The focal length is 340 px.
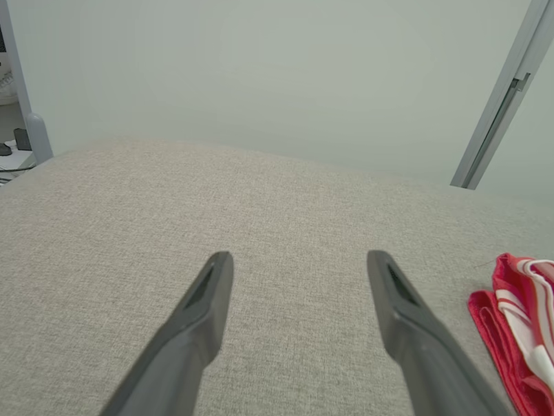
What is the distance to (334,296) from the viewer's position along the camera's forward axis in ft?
0.769

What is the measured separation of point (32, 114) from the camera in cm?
84.3

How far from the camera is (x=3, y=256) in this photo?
0.252 meters

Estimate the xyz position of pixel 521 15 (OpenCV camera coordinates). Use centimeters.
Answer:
(43.8, -34.8, 58.0)

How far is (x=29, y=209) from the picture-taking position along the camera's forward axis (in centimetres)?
30.7

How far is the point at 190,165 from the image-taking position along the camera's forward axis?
406mm

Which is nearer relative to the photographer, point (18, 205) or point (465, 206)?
point (18, 205)

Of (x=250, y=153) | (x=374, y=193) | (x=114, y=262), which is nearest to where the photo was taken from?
(x=114, y=262)

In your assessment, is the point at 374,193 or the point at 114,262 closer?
the point at 114,262

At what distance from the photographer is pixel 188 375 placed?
6.9cm

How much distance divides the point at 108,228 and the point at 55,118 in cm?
71.4

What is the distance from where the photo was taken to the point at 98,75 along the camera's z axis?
76.9 centimetres

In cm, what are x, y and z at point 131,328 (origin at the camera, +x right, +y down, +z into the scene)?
(-8.7, 7.2, 20.3)

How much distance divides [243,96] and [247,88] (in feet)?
0.059

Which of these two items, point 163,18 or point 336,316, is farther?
point 163,18

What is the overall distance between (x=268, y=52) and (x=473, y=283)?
1.929 ft

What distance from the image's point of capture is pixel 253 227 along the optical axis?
29.9 cm

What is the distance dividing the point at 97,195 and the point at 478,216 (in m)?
0.397

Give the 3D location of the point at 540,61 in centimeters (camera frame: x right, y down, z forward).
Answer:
(50.6, -28.4, 61.3)

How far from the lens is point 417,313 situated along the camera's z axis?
7.4 centimetres

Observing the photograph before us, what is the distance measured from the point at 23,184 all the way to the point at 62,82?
1.813 feet

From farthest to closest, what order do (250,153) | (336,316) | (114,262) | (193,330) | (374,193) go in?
1. (250,153)
2. (374,193)
3. (114,262)
4. (336,316)
5. (193,330)

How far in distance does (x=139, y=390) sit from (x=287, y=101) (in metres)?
0.712
